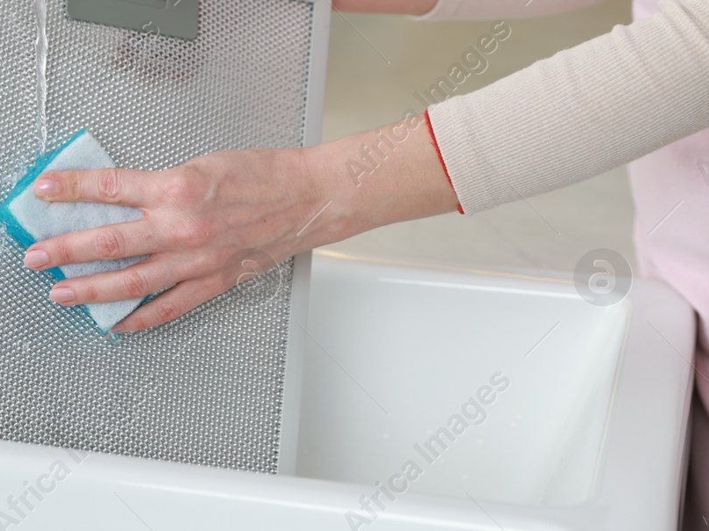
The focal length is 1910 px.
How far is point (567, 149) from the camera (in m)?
1.097
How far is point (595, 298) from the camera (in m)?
1.278
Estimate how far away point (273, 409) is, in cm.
114.3
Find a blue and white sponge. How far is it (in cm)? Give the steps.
Position in the image: (70, 219)
Edges: (44, 156), (114, 324)
Span in pixels = √((114 - 44)² + (324 - 156)²) = 182 px
Real span ≈ 10.6 cm
Distance from the camera = focal length × real span / span in pixels = 1910 × 10.6 / 182 = 111.2 cm
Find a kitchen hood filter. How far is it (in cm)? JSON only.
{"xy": [149, 123], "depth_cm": 114.7}
